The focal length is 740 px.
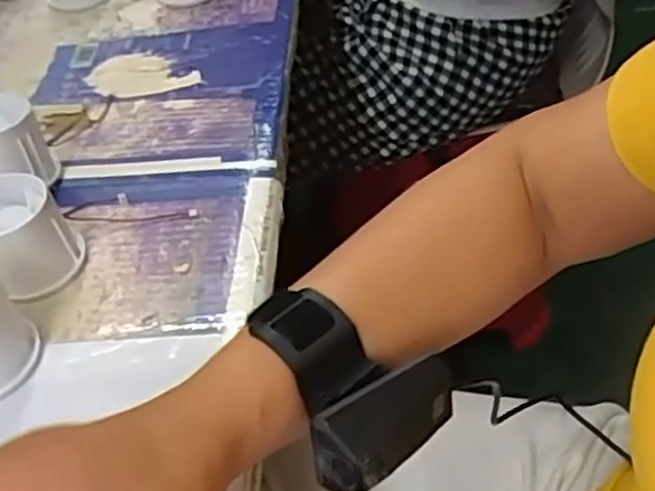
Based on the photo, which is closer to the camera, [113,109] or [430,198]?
[430,198]

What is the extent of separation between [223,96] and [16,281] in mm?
201

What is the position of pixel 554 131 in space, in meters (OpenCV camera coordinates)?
(0.113, -0.057, 0.360)

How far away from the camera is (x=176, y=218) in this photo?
46.3 centimetres

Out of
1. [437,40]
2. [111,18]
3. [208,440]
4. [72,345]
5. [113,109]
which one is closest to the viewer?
[208,440]

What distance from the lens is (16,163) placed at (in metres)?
0.475

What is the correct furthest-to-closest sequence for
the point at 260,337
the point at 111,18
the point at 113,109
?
the point at 111,18, the point at 113,109, the point at 260,337

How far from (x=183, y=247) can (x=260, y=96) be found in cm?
14.7

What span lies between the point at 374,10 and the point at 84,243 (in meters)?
0.479

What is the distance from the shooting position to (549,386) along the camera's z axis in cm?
68.4

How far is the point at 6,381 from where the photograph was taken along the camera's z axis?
387 mm

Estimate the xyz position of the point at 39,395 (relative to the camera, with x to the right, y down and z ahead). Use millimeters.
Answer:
(-148, 77, 389)

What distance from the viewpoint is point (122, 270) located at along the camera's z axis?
44.4cm

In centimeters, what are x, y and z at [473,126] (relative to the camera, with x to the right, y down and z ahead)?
(17.0, -13.8, 84.9)

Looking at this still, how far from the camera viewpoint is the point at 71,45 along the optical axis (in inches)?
24.41

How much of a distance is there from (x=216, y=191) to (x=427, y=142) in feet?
1.366

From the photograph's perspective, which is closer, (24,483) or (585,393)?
(24,483)

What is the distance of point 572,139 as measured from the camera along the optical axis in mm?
351

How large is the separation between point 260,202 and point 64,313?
131mm

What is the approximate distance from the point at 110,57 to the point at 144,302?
260 millimetres

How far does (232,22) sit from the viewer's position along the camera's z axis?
2.032 ft

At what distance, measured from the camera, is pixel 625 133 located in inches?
11.61

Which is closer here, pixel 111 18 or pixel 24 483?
pixel 24 483
